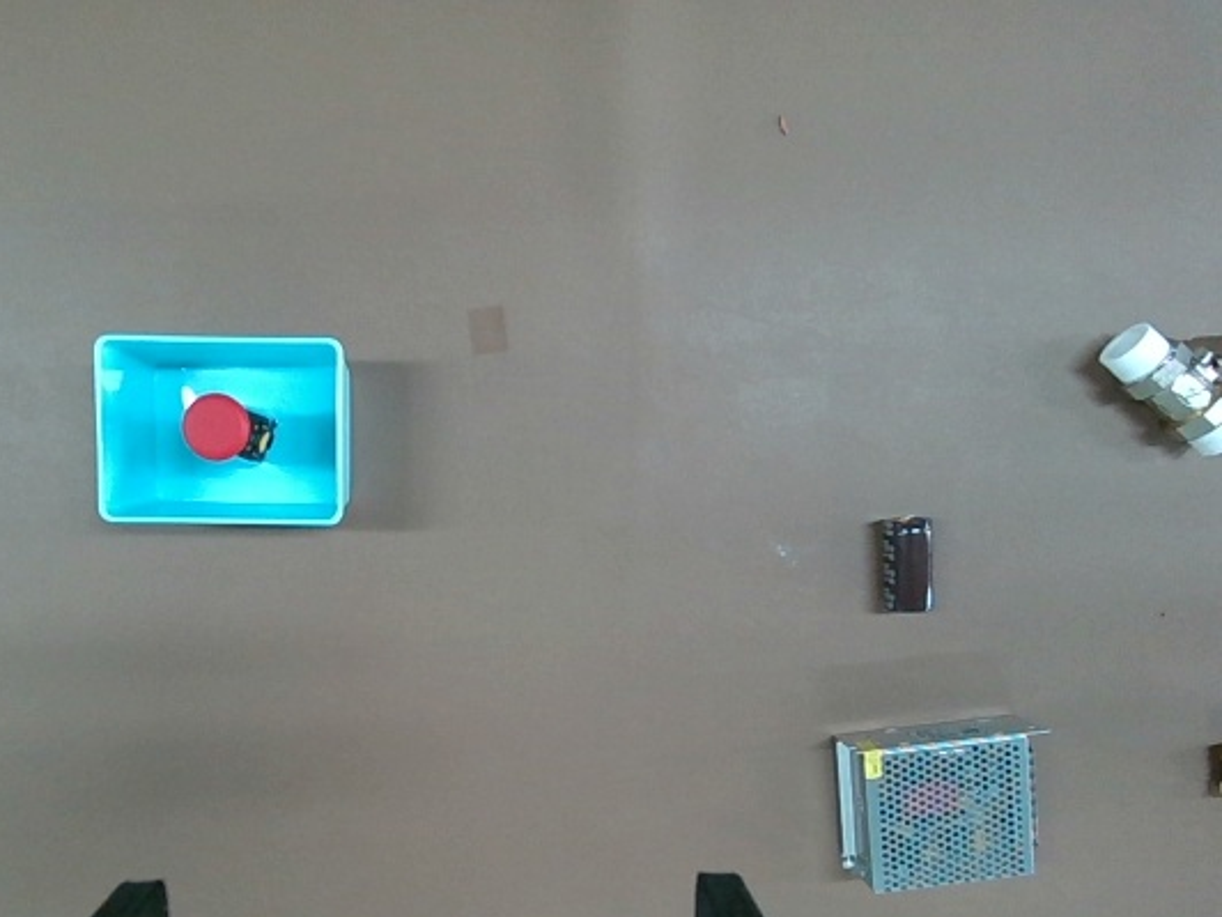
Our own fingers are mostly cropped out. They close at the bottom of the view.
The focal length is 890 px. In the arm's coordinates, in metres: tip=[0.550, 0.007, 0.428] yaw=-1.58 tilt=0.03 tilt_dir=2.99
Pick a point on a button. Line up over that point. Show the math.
Button: pixel (217, 424)
Spot straight below the gripper: (482, 581)
Offset right in the picture ≈ -0.147 m
Offset up in the picture ≈ 0.104 m
Picture right, in the arm's axes = (cos(yaw), sin(yaw)) = (cos(-1.58), sin(-1.58)) = (-0.009, -1.000)
Picture up, in the arm's axes = (-sin(yaw), cos(yaw)) = (1.000, -0.009)
Move = offset right × picture right + offset up × picture up = -0.147 × (-0.009, -1.000) + 0.104 × (1.000, -0.009) = (0.105, 0.146) m
New position = tip + move = (0.550, 0.007) + (0.105, 0.146) = (0.655, 0.153) m
Distance to move = √(0.105² + 0.146²) = 0.180 m
Lined up before the move (within 0.02 m)? 0.180 ≥ 0.02, so no
